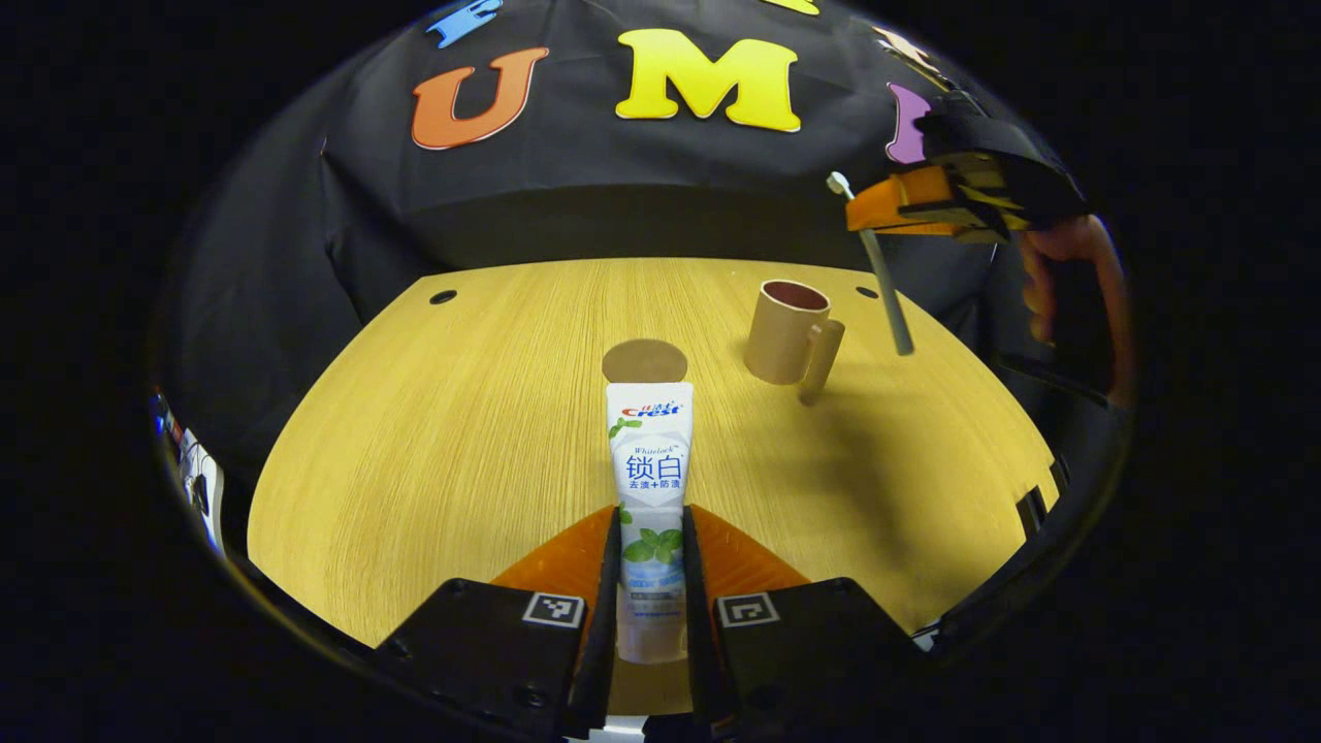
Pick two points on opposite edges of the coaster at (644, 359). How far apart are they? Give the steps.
Real size ≈ 9.0 cm
Edges: (603, 360), (686, 360)
Size in pixels = 686 - 603 = 83 px
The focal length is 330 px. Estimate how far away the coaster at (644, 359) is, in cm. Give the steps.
Distance from the camera = focal length * real size / size in pixels = 330 * 9.0 / 83 = 35.8 cm
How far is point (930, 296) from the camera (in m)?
0.665
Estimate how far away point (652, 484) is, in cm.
13.0
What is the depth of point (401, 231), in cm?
45.4
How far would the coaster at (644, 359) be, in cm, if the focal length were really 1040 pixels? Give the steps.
Distance from the camera = focal length * real size / size in pixels = 1040 * 9.0 / 83 = 112.8 cm
